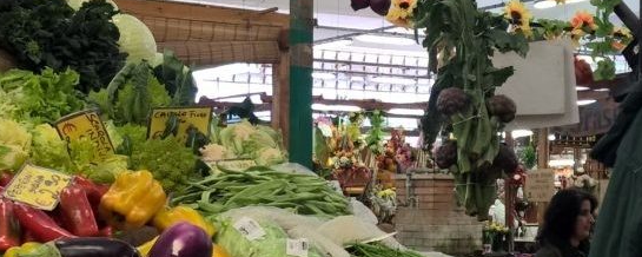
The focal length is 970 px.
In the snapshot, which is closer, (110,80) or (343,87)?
(110,80)

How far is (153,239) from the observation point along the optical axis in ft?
7.89

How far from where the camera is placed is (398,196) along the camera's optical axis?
6.80 metres

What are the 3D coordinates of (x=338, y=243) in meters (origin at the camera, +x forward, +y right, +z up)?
(2.68, 0.05, -0.31)

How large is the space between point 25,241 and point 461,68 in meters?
2.70

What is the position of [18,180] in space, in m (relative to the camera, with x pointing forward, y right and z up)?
(2.43, -0.77, -0.13)

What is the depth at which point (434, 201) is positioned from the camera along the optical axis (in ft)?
14.3

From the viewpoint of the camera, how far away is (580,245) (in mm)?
6008

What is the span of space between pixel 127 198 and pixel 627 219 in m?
1.82

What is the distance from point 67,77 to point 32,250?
154cm

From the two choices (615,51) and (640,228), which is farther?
(615,51)

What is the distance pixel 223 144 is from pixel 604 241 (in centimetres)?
146

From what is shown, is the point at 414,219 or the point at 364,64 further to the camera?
the point at 364,64

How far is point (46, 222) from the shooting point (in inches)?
89.7

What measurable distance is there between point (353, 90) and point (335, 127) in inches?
656

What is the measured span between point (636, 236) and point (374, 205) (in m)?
5.67

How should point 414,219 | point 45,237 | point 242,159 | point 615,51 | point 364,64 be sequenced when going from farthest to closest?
point 364,64, point 615,51, point 414,219, point 242,159, point 45,237

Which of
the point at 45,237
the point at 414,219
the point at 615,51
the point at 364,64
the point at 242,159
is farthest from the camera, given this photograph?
the point at 364,64

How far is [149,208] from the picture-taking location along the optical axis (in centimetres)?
248

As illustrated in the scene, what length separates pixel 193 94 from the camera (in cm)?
412

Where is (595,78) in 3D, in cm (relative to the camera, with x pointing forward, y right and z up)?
(729, 200, 37)

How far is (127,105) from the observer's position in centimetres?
339

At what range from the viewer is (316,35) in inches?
972
